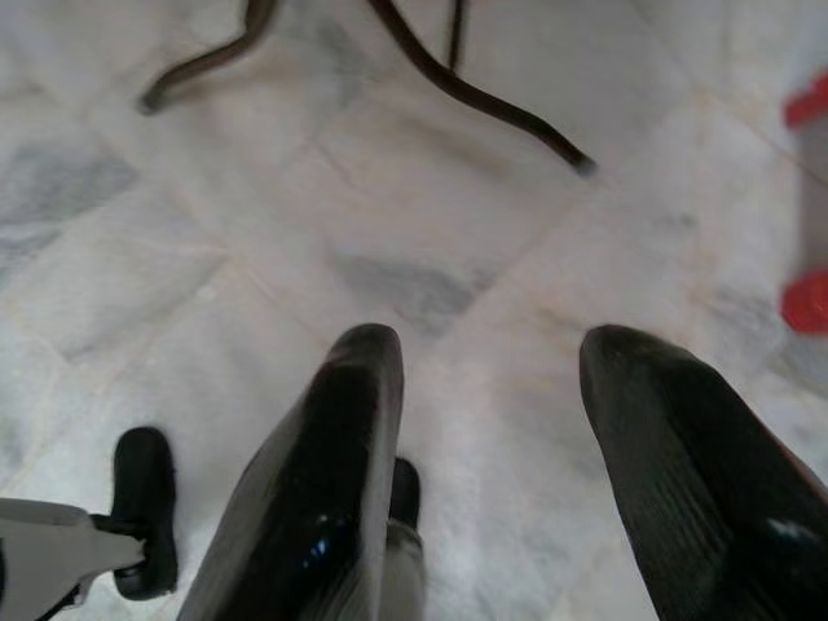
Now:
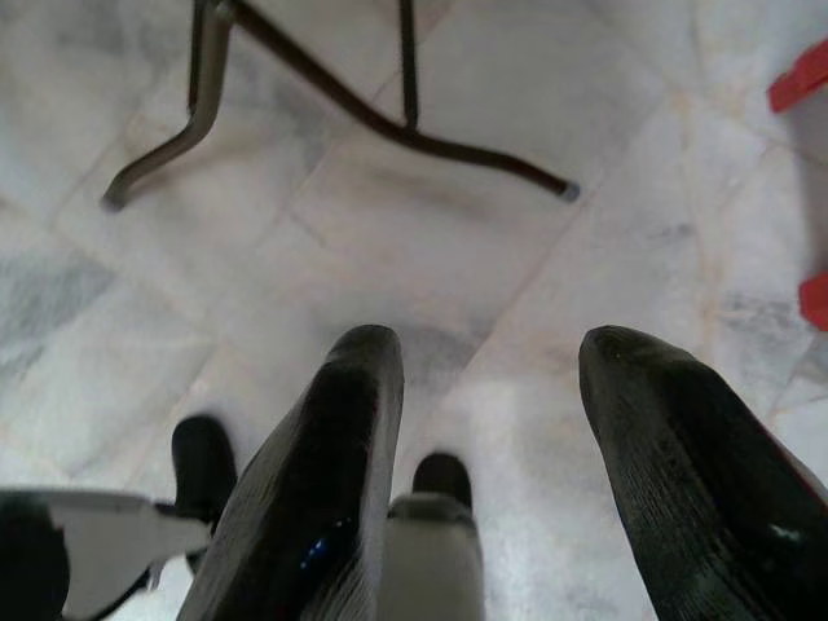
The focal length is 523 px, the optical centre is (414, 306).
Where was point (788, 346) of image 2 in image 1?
[763, 340]
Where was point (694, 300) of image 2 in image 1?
[685, 286]
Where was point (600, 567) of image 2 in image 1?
[560, 516]
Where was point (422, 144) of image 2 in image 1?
[460, 91]
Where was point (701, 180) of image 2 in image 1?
[710, 178]
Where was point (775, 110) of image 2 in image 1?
[788, 125]
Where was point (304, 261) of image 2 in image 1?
[325, 191]
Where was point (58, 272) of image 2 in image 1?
[83, 163]
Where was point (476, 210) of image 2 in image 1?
[496, 170]
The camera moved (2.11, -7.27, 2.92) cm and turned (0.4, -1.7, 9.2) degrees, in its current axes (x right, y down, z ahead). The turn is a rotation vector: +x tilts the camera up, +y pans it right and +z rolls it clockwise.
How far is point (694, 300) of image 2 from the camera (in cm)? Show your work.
Match in image 1: (685, 286)
Lens distortion: small
Corrected for the turn = (685, 286) rotated by (-0.4, 1.7, -9.2) degrees = (698, 244)
Disparity in y = 244 − 300 = -56 px
Pixels from centre = 244 − 306 = -62 px
Depth = (focal length × move down − pixels from centre × move ahead) / disparity = (523 × (-7.27) − (-62) × 2.92) / (-56) = (-3802.21 − (-181.04)) / (-56) = -3621.17 / (-56) = 64.7 cm
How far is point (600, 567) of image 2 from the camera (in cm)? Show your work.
Match in image 1: (560, 516)
Lens distortion: small
Corrected for the turn = (560, 516) rotated by (-0.4, 1.7, -9.2) degrees = (610, 495)
Disparity in y = 495 − 567 = -72 px
Pixels from centre = 495 − 306 = 189 px
Depth = (focal length × move down − pixels from centre × move ahead) / disparity = (523 × (-7.27) − 189 × 2.92) / (-72) = (-3802.21 − 551.88) / (-72) = -4354.09 / (-72) = 60.5 cm
